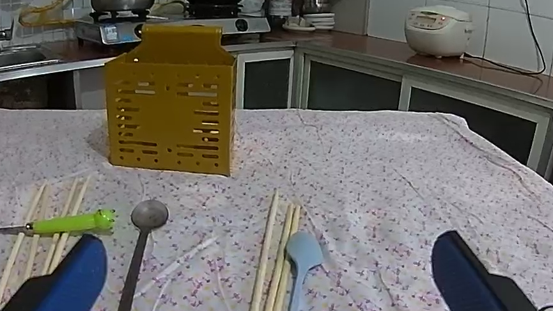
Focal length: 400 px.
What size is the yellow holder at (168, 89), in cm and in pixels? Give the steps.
True size ~ 18.6 cm
Opposite edges: (168, 169), (171, 25)
Size in the image = sqrt((171 - 168)**2 + (169 - 25)**2) = 144 px
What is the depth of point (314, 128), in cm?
61.3
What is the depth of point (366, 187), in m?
0.449
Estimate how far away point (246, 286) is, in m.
0.287
